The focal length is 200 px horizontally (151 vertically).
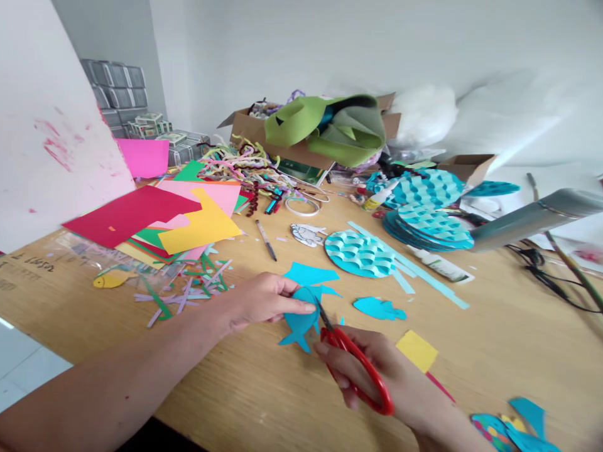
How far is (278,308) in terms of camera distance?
0.204 metres

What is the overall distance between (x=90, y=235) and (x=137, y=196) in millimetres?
151

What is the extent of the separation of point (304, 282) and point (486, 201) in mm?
742

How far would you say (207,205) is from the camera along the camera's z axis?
403 millimetres

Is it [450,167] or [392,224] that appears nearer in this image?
[392,224]

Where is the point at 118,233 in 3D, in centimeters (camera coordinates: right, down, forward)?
(-32.6, 1.8, 27.8)

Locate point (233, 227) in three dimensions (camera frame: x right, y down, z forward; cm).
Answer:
(-13.7, 0.3, 38.1)

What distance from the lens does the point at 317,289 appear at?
0.850ft

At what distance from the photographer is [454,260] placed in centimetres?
57.6

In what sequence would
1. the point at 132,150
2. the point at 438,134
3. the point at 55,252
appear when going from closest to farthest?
the point at 55,252 → the point at 132,150 → the point at 438,134

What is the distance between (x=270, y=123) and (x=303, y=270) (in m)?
0.415

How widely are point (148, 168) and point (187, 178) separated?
0.191 metres

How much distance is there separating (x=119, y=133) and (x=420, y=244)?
95.9cm

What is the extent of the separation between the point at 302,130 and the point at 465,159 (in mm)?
710

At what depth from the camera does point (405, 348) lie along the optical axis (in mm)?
336

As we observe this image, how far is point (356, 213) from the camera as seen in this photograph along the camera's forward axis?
0.594 metres

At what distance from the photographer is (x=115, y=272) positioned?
23.7 cm

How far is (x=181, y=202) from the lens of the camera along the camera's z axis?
0.386m

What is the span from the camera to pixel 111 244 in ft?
0.856

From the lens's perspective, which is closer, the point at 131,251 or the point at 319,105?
the point at 131,251

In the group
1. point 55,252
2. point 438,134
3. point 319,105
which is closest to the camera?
point 55,252

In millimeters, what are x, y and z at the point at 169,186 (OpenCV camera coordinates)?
(-316, -129, 410)

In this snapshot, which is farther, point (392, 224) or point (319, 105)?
point (392, 224)
